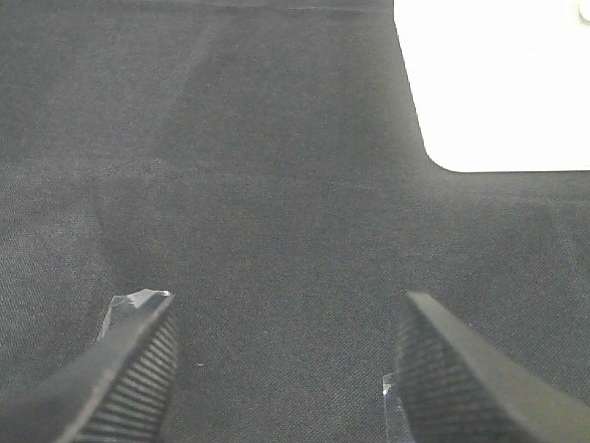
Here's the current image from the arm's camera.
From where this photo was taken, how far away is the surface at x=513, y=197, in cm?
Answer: Estimated at 46.1 cm.
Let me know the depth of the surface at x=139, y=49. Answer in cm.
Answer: Maybe 62.3 cm.
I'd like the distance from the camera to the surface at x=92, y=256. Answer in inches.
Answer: Roughly 16.9 in.
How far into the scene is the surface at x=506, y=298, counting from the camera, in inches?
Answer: Depth: 15.7 in.
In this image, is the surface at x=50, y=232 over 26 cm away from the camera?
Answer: yes
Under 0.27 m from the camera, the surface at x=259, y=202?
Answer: no
